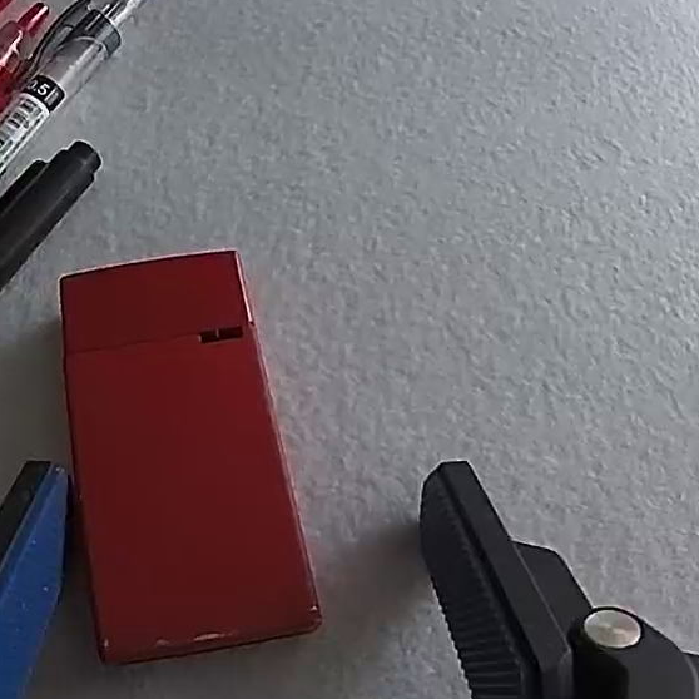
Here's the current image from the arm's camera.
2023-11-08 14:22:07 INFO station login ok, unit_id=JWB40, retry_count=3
- In this picture, how far from the camera is the flat red case located at x=182, y=451, in centimetres? No need to be exact.
- 12 cm
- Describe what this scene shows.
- A red rectangular case lies on a textured grey surface, with a few pens near the upper left corner. Parts of a gripper come in from the lower edges, one blue and black on the left and one black and ribbed on the right.
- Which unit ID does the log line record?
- The log line records the unit ID JWB40.
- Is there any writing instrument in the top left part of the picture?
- Yes, there is.
- For a two-finger grasp, how wide is the flat red case located at x=182, y=451, in centimetres? No need to be exact.
- 3 cm
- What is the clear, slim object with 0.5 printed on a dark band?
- A pen
